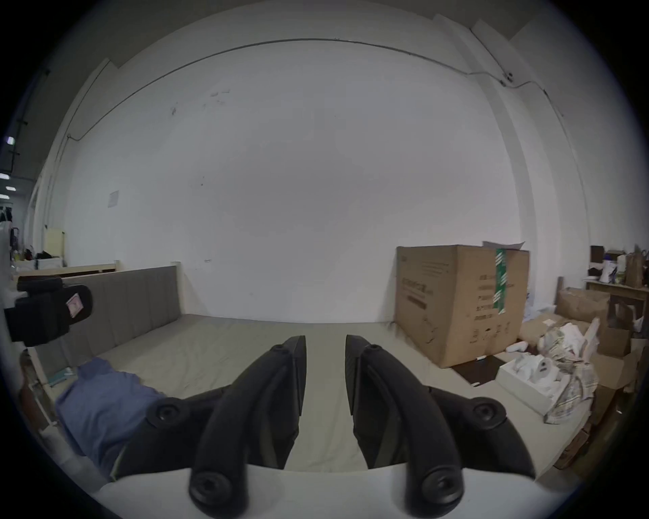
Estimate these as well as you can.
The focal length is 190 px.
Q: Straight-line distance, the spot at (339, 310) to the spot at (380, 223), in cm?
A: 60.3 centimetres
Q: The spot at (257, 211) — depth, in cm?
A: 114.3 centimetres
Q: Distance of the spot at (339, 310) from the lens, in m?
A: 1.177 metres
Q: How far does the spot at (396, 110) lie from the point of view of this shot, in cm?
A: 112.5 centimetres
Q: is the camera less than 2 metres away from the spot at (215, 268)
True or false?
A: true
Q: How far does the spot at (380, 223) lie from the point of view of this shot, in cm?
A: 116.5 centimetres
